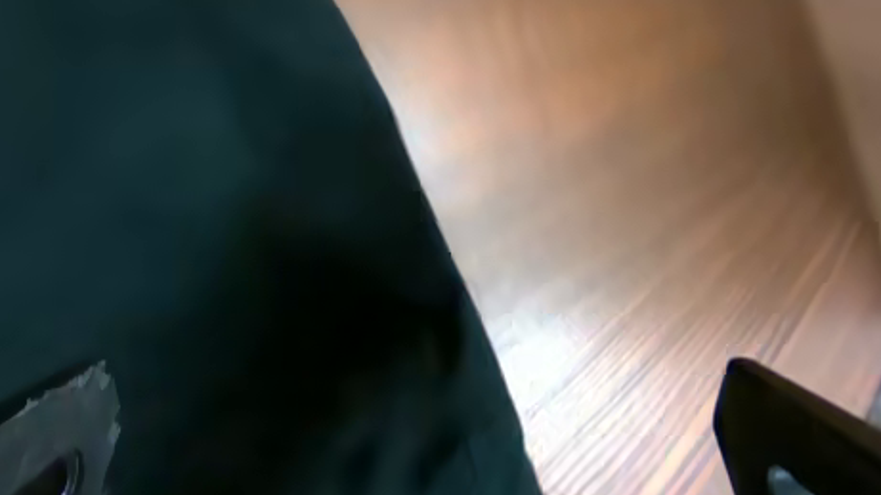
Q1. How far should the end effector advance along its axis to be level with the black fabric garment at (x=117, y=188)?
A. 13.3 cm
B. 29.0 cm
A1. A

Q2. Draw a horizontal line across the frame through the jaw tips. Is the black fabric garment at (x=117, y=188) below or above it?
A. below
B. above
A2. B

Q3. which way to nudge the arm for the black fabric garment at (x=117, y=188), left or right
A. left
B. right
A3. A

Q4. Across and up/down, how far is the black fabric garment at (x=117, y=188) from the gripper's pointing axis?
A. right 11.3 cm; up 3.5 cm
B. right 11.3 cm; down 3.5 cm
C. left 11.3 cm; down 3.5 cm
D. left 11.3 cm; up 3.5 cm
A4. C

